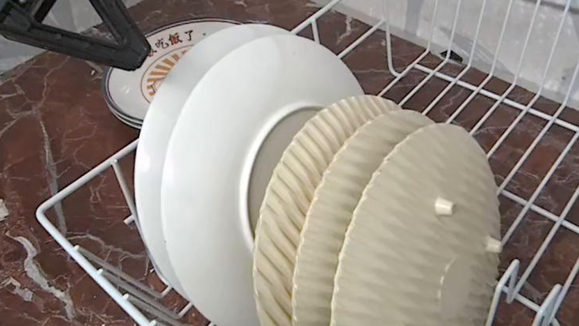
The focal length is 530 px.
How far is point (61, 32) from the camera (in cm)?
28.9
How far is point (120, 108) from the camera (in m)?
0.572
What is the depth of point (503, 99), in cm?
56.5
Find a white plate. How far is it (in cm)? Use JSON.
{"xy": [282, 76], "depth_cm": 35.2}
